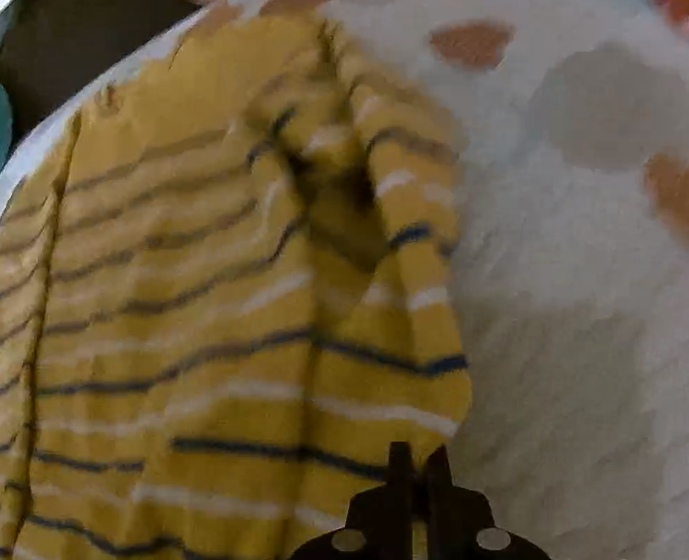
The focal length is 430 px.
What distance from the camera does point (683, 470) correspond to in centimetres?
8.6

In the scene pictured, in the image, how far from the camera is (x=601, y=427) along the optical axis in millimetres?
101

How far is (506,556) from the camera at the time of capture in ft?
0.20

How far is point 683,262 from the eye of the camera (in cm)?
10.9
